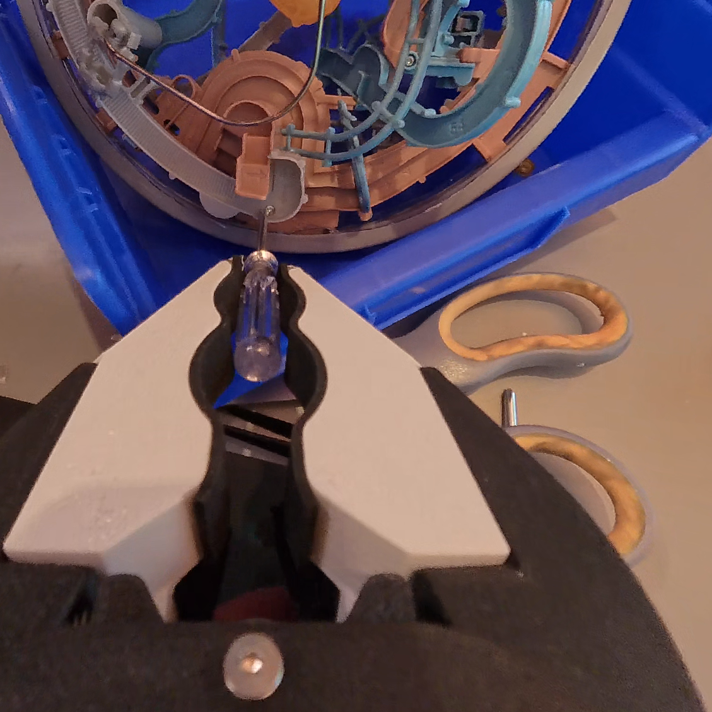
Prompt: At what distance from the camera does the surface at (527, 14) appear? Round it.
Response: It's about 0.14 meters away.

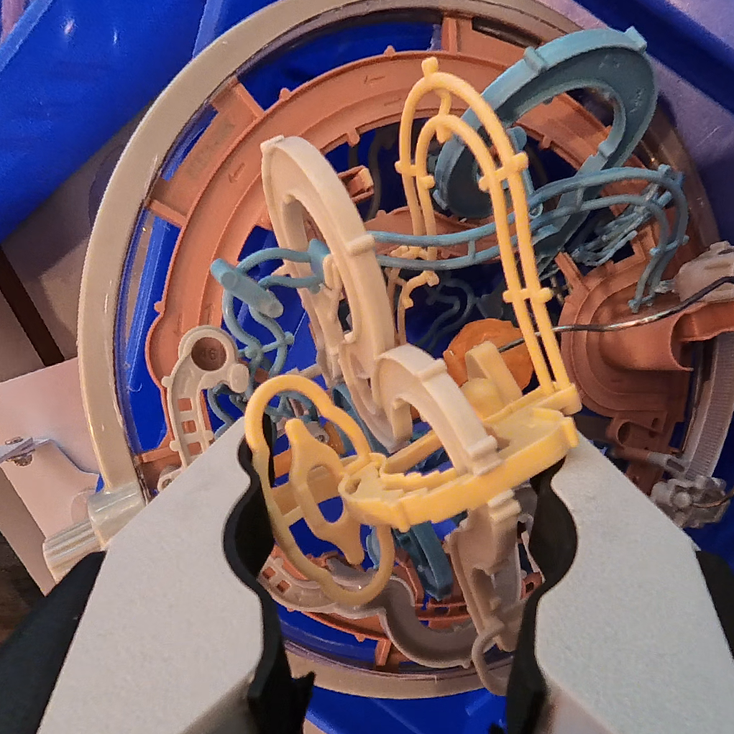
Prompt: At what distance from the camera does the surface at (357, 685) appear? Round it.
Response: It's about 0.16 meters away.

